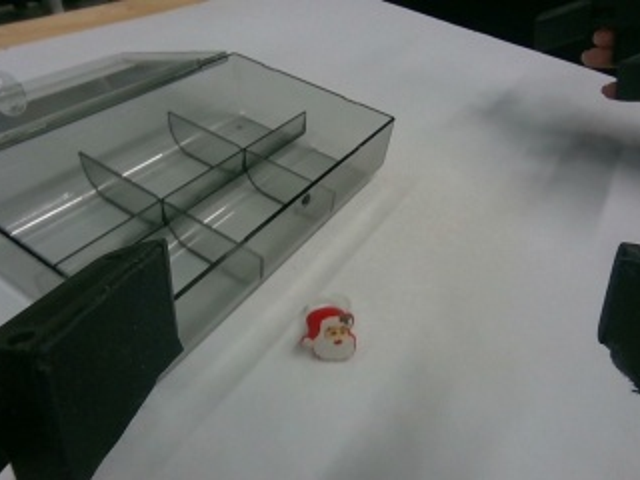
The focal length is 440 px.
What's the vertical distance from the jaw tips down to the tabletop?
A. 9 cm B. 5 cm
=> A
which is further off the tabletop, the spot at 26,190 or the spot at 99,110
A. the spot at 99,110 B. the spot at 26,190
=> A
